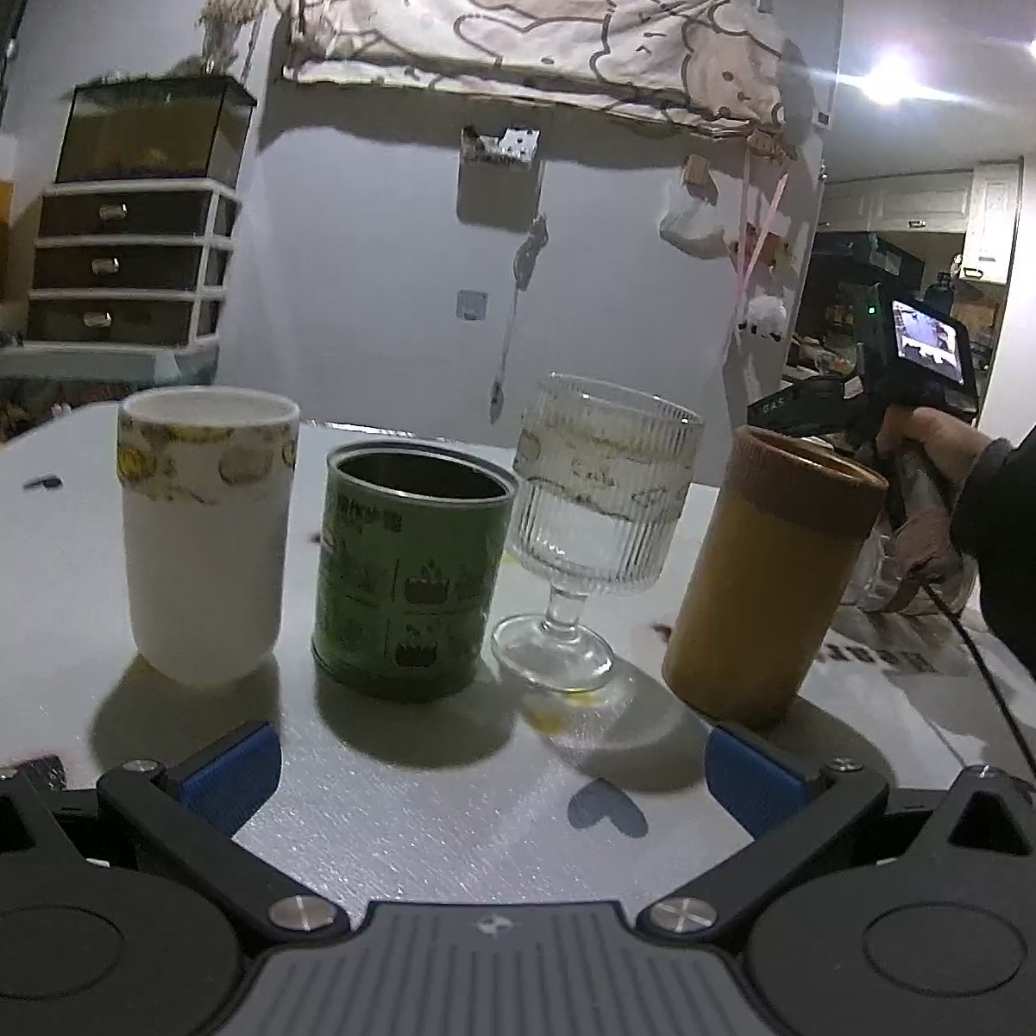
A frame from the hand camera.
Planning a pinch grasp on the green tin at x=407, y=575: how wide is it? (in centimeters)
About 6.8 centimeters
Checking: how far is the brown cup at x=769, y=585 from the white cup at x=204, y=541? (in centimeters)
About 21.4 centimeters
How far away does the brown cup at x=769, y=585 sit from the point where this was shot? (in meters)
About 0.248 meters
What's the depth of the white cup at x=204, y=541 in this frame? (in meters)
About 0.193 meters
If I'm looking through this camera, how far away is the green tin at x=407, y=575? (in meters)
About 0.226 meters
